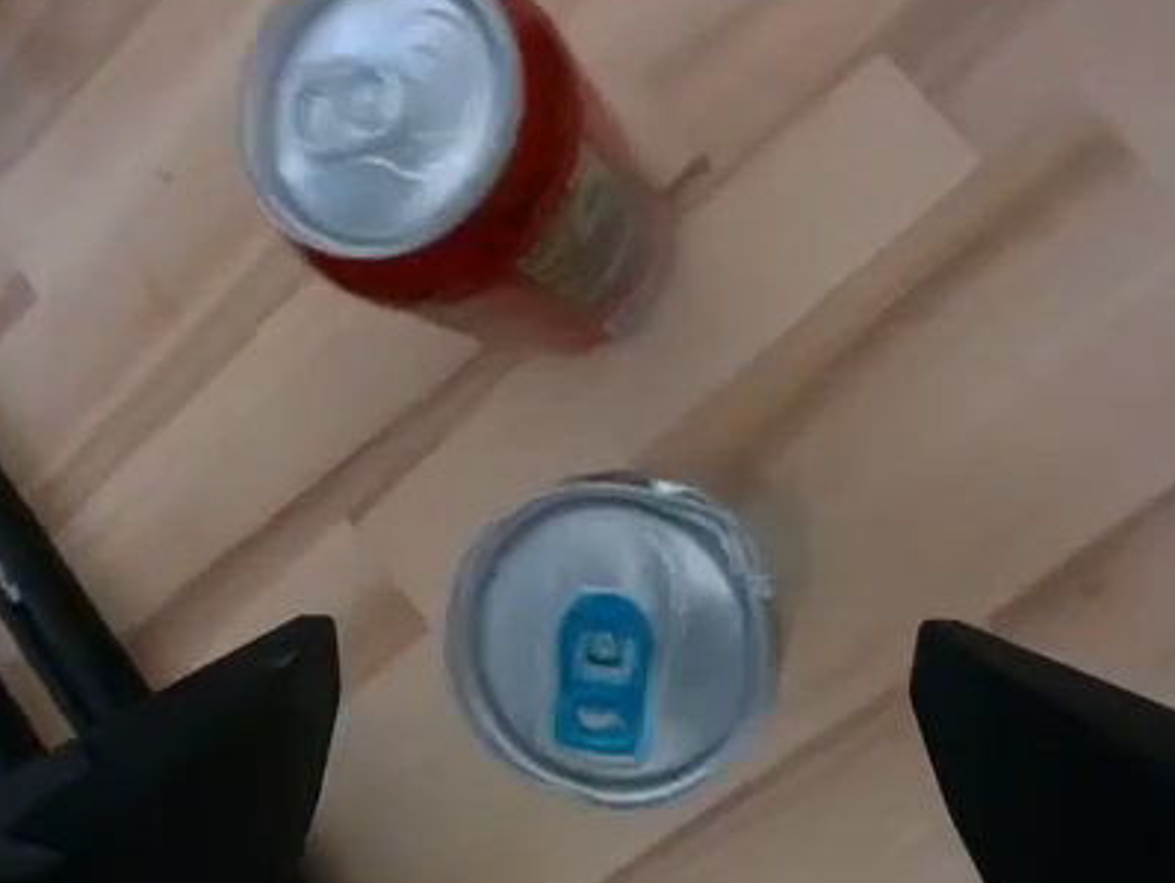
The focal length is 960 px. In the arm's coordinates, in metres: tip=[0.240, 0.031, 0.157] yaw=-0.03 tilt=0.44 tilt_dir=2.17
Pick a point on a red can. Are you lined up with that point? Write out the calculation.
Red can: pixel (429, 143)
Where the gripper would land: (679, 625)
Offset right in the image ≈ -0.041 m
Offset up in the image ≈ 0.079 m
Image right, in the arm's axes = (cos(yaw), sin(yaw)) = (cos(-0.03), sin(-0.03)) = (1.000, -0.030)
Image up, in the arm's axes = (-sin(yaw), cos(yaw)) = (0.030, 1.000)
Move = offset right × image right + offset up × image up = -0.041 × (1.000, -0.030) + 0.079 × (0.030, 1.000) = (-0.039, 0.080) m
New position = tip + move = (0.240, 0.031) + (-0.039, 0.080) = (0.201, 0.111) m
Length of the move = √((-0.039)² + 0.080²) = 0.089 m
Lined up (within 0.02 m)? 0.089 ≥ 0.02, so no
